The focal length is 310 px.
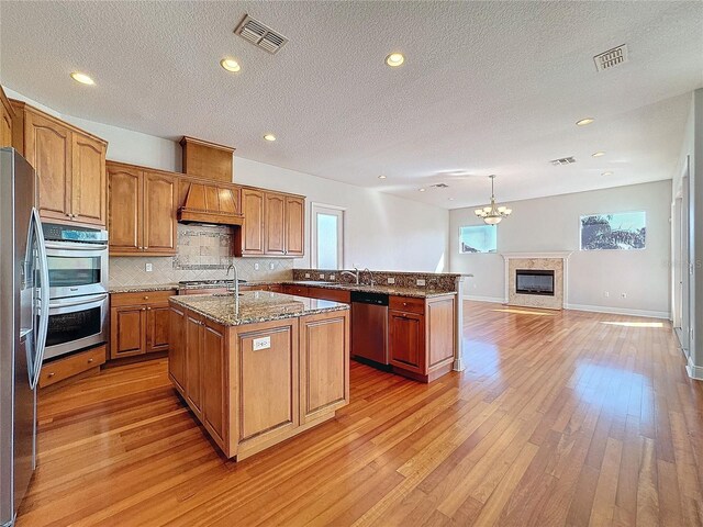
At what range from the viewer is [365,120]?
370cm

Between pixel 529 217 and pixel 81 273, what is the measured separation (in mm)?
9526

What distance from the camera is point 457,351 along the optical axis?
347cm

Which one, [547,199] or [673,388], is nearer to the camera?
[673,388]

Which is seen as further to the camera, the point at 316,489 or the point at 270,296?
the point at 270,296

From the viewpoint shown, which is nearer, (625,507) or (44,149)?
(625,507)

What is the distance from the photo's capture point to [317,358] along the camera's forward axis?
7.42ft

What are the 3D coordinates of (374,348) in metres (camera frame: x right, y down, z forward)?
(0.26, 0.99, 3.55)

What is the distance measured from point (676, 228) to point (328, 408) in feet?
23.2

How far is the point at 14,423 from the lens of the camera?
1.42 meters

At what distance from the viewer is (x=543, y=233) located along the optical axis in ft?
27.3

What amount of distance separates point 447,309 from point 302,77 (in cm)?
273

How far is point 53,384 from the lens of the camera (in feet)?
9.52

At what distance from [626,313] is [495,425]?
704 centimetres

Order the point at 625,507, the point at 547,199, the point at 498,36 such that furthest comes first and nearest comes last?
the point at 547,199 → the point at 498,36 → the point at 625,507

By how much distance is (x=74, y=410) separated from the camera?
2.52 m

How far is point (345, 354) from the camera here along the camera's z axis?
2.46 meters

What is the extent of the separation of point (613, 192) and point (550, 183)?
1.75 meters

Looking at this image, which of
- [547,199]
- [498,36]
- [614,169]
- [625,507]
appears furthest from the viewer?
[547,199]

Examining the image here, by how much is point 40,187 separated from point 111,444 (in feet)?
7.67

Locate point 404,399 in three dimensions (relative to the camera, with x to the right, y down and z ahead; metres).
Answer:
(0.48, 1.23, 2.77)

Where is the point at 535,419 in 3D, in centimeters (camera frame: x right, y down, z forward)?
(144, 122, 240)

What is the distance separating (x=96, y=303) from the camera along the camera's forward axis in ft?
10.6
